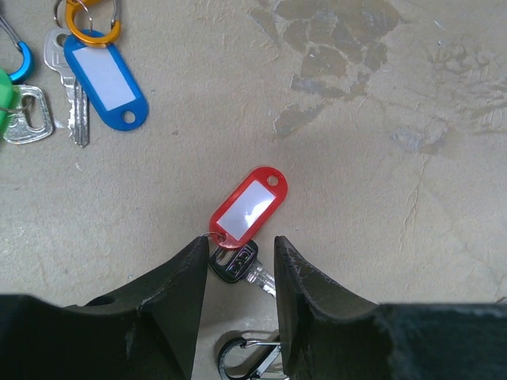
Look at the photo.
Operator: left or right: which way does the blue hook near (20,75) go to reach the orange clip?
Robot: right
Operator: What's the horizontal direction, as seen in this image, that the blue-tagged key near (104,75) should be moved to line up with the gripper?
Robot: right
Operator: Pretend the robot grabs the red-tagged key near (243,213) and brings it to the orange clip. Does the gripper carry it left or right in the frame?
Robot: left
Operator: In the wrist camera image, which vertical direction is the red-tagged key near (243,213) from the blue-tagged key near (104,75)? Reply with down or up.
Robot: down
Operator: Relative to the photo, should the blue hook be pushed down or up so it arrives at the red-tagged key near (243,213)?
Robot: down
